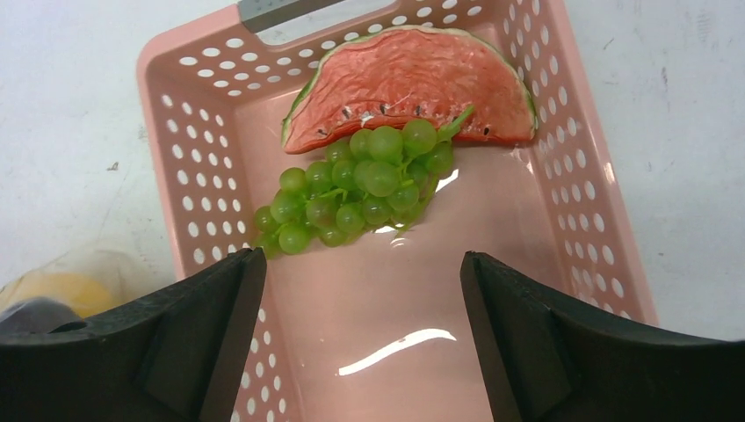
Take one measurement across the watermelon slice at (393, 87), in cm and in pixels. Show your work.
True span ≈ 12.7 cm
Opposite edges: (300, 91), (522, 83)
Apparent span = √((522 - 300)² + (91 - 83)²) = 222 px
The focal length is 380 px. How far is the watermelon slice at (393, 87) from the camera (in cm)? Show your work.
Depth = focal length · true span / apparent span = 380 · 12.7 / 222 = 21.7 cm
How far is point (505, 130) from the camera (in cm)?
21.6
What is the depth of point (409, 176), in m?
0.21
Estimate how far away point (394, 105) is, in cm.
22.4
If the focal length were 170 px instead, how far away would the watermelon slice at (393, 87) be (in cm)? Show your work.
Depth = focal length · true span / apparent span = 170 · 12.7 / 222 = 9.7 cm
